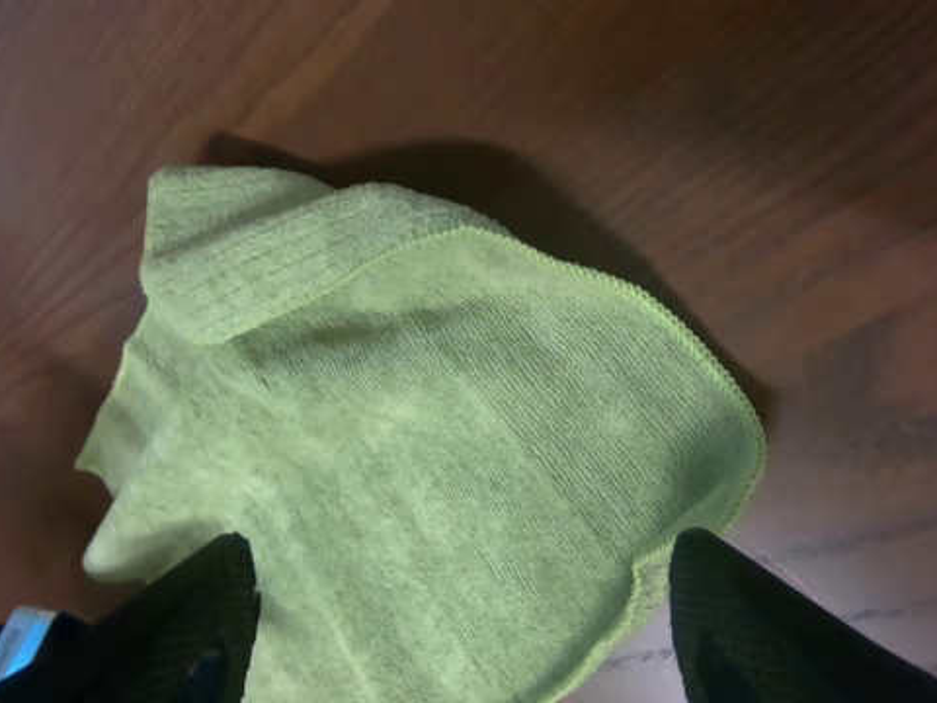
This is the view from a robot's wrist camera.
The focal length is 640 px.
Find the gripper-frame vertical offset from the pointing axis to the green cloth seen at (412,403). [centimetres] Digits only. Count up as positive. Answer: -4.7
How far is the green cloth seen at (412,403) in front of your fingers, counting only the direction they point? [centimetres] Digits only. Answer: 13.8
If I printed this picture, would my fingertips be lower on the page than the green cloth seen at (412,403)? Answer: yes
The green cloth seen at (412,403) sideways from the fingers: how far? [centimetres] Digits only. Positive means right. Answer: -1.6
